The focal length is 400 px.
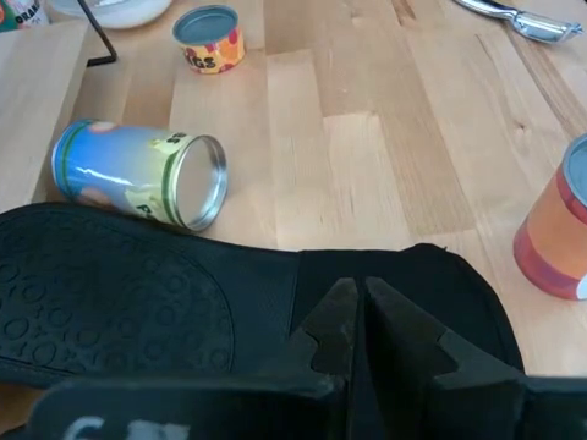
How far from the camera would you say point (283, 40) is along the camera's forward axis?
0.418 m

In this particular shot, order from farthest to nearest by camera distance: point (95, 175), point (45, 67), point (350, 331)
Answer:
point (45, 67) → point (95, 175) → point (350, 331)

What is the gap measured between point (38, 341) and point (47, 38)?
30.5 cm

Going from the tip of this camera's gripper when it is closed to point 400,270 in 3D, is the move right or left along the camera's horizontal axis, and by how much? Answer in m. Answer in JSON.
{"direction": "right", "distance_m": 0.050}

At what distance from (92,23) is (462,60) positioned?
37.0 centimetres

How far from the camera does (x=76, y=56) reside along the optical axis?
0.370 metres

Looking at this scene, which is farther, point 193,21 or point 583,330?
point 193,21

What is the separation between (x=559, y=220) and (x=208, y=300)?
0.212 metres

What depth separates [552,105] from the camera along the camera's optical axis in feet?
1.038

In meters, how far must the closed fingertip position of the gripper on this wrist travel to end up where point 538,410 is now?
0.075

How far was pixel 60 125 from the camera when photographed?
1.079 feet

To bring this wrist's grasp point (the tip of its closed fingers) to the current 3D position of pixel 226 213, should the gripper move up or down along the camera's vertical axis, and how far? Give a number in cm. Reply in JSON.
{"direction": "up", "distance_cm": 2.5}

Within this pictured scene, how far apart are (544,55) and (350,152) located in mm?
209

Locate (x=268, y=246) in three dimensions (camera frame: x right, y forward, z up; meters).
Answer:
(-0.017, 0.289, -0.019)

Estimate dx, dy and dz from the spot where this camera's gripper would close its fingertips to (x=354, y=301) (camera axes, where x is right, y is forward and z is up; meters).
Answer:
(-0.004, -0.020, 0.002)

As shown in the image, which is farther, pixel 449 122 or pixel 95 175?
pixel 449 122

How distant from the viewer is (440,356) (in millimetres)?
62

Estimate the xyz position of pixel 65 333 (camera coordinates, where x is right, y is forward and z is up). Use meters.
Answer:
(-0.131, 0.234, -0.065)

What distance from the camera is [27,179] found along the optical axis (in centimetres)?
29.8

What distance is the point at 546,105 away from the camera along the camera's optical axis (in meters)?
0.317

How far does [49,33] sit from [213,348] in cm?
35.3

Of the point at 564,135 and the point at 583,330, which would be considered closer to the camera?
the point at 583,330

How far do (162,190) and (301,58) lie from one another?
220 mm

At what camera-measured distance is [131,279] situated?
257mm

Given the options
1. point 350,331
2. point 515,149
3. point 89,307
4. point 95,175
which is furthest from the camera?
point 515,149

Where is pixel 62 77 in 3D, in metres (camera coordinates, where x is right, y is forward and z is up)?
(-0.199, 0.356, 0.123)

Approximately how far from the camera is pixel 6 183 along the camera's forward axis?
0.298 m
